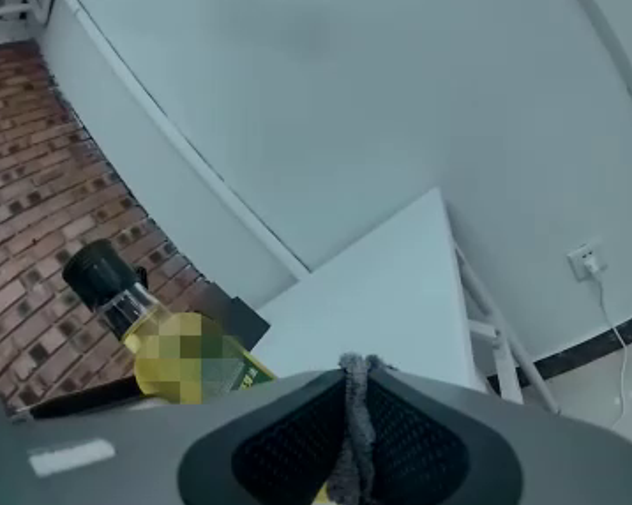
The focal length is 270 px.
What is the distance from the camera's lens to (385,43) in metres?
0.378

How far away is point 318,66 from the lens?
44.9 centimetres

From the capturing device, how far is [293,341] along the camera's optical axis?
409 millimetres

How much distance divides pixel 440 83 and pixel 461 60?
0.178 feet

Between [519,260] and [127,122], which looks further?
[127,122]

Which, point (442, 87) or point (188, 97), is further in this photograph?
point (188, 97)

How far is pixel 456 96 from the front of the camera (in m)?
0.375

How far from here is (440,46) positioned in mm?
343

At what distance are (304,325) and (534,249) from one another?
1.615 feet

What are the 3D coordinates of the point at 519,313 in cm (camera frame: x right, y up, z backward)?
(50.0, -16.0, -53.4)

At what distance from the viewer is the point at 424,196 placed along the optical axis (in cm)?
48.1

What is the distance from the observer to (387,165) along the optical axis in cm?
49.7

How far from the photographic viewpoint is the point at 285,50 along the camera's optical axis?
0.456 metres

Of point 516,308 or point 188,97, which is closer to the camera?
point 516,308

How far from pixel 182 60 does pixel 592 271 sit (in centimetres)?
108.8

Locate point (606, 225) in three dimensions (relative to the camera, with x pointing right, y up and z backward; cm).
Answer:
(57.6, 5.1, -34.1)

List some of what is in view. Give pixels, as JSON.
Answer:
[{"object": "bottle", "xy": [112, 285]}]

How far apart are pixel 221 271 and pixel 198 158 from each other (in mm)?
382
